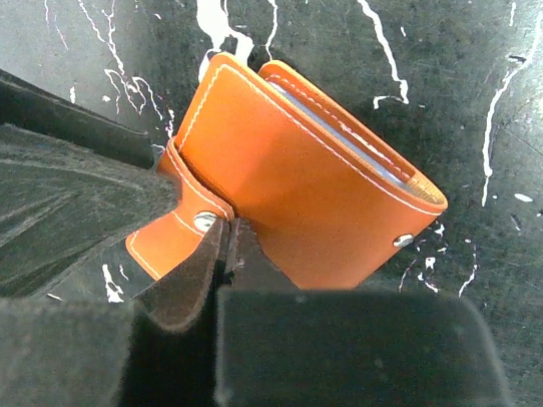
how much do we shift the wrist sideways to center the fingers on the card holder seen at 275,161 Right: 0.015 m
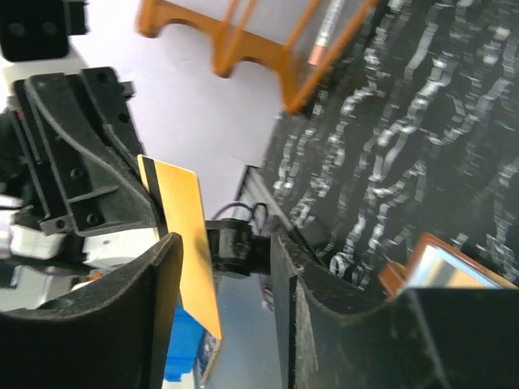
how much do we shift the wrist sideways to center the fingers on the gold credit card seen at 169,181 Left: 0.024 m
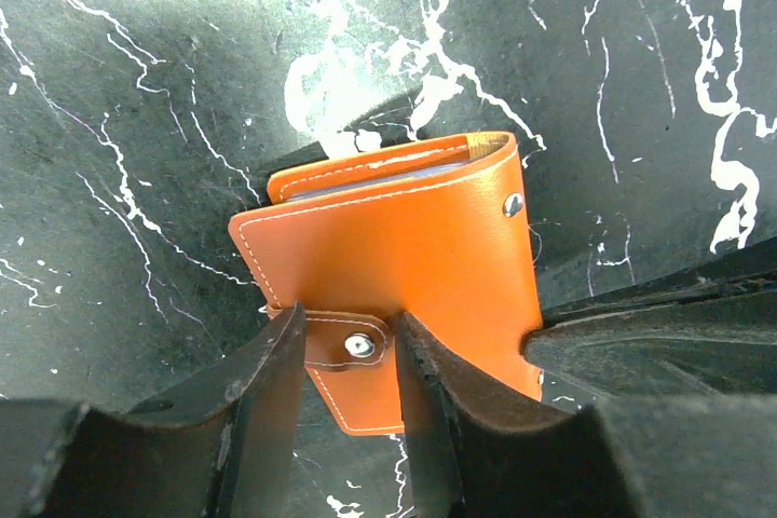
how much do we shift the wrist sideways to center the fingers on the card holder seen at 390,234 Right: 0.012 m
